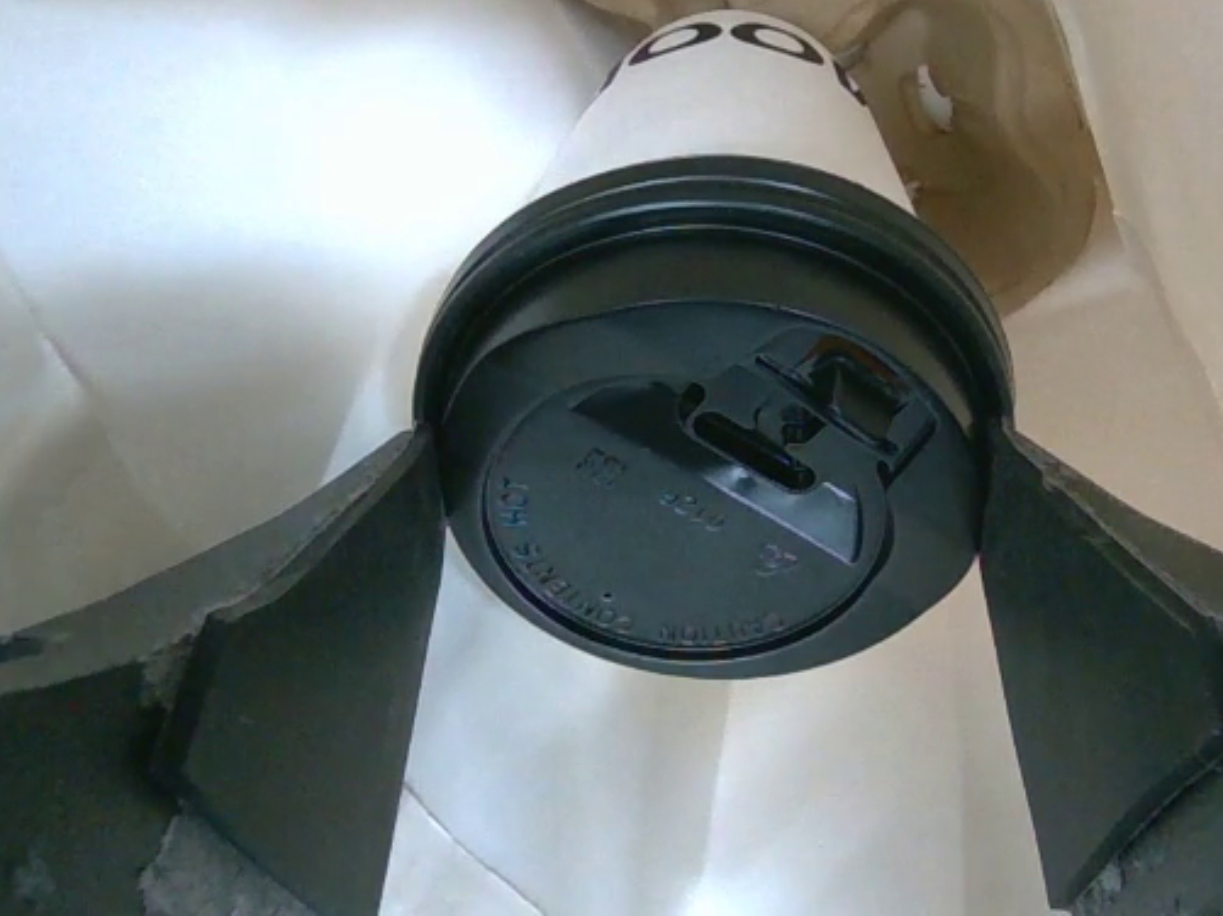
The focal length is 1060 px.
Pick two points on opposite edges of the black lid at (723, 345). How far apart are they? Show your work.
Real span: about 7.7 cm
Endpoints: (647, 665), (768, 161)
Span in pixels = sqrt((768 - 647)^2 + (665 - 161)^2) = 518 px
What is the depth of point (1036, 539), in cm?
11.8
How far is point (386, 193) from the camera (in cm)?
27.8
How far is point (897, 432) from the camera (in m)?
0.135
